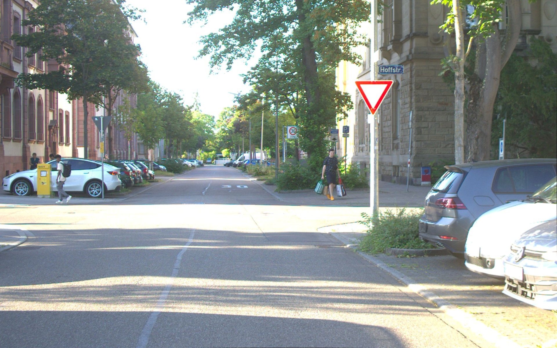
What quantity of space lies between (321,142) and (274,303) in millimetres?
34957

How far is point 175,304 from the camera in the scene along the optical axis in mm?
10219

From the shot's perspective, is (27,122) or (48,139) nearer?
(27,122)

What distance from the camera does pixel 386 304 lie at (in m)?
10.6

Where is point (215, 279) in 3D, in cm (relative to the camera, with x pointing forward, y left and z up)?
(1248, 76, -137)

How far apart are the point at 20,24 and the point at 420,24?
1932 centimetres

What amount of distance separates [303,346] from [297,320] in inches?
54.1

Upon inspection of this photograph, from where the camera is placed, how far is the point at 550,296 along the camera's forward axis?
8.62m

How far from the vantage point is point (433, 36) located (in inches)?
1819

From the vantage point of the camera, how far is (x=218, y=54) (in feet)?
149

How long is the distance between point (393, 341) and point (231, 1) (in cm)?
3814

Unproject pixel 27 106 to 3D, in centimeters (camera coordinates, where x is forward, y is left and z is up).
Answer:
(5483, 1375, 350)

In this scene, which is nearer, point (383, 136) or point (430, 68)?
point (430, 68)

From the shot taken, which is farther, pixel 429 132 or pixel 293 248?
pixel 429 132

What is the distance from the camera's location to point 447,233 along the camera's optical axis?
1324 cm

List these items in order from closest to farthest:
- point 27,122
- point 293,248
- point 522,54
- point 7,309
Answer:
1. point 7,309
2. point 293,248
3. point 522,54
4. point 27,122

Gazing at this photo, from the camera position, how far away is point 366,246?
54.7 feet

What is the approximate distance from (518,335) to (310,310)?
2.26 m

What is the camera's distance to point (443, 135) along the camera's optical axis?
1823 inches

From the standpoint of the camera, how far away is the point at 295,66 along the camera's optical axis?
5497 cm

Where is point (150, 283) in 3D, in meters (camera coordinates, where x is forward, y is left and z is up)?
(12.04, 1.53, -1.36)

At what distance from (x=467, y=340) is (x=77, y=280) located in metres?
5.78

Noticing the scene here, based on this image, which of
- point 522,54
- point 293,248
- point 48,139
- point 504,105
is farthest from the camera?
point 48,139
